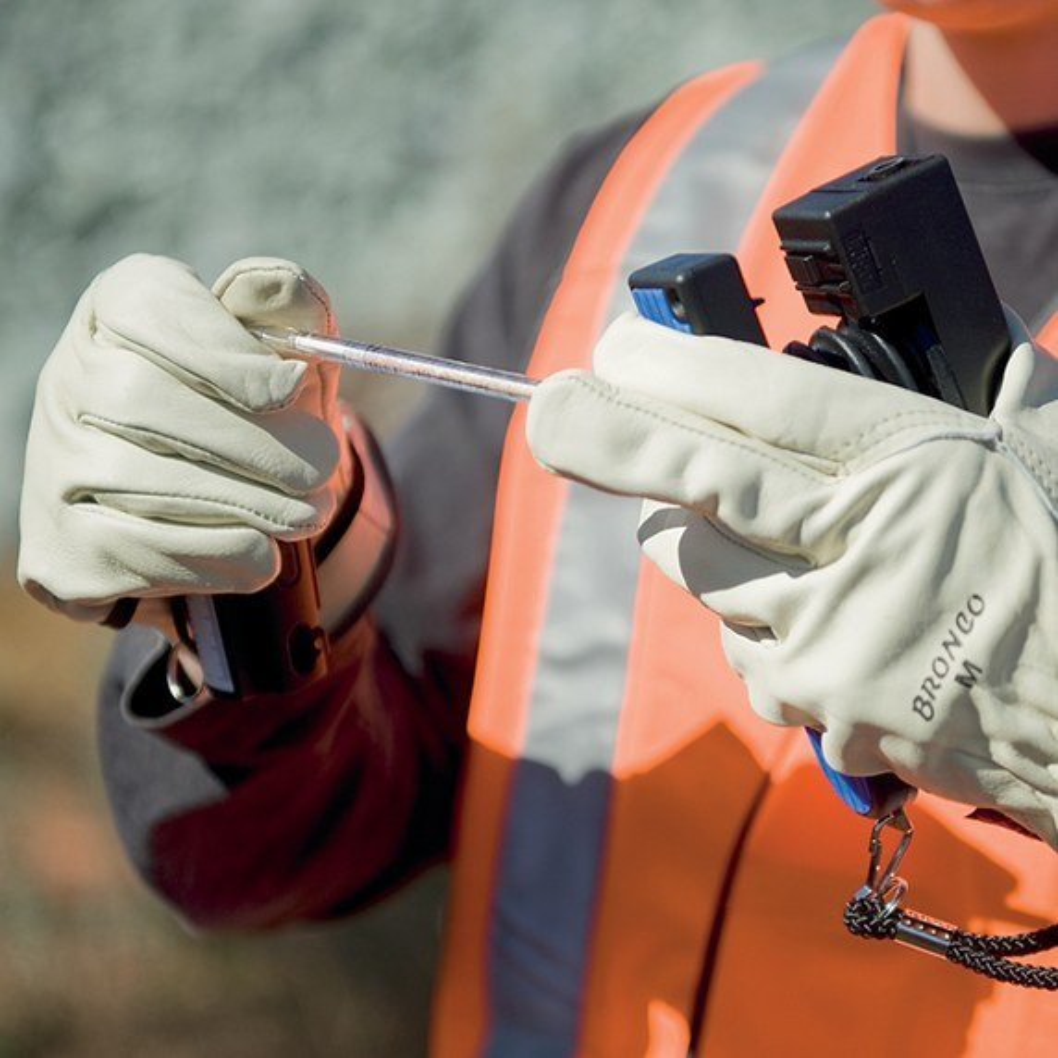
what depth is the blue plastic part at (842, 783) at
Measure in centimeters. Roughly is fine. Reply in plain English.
78 centimetres or so.

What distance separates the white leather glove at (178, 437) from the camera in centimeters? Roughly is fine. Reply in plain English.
About 80 centimetres.

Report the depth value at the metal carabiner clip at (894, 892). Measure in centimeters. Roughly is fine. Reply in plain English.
Roughly 80 centimetres.

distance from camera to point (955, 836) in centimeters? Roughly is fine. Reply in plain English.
Roughly 83 centimetres.

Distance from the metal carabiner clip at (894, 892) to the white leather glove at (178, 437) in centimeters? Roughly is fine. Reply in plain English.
Roughly 25 centimetres.

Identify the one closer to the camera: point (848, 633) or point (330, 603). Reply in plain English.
Point (848, 633) is closer.

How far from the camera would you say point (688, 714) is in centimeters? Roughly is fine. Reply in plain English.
I'd say 89 centimetres.

